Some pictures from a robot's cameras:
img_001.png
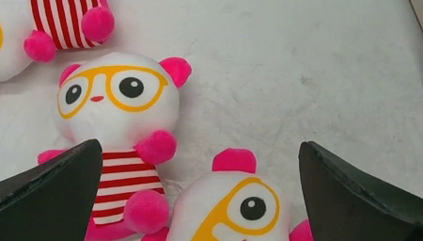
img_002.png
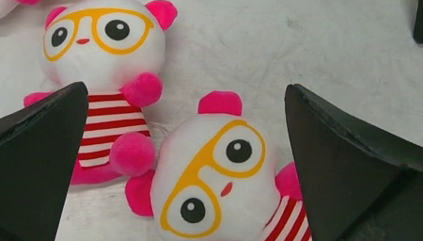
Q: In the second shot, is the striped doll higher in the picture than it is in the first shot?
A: Yes.
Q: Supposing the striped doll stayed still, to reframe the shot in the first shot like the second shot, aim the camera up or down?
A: Down.
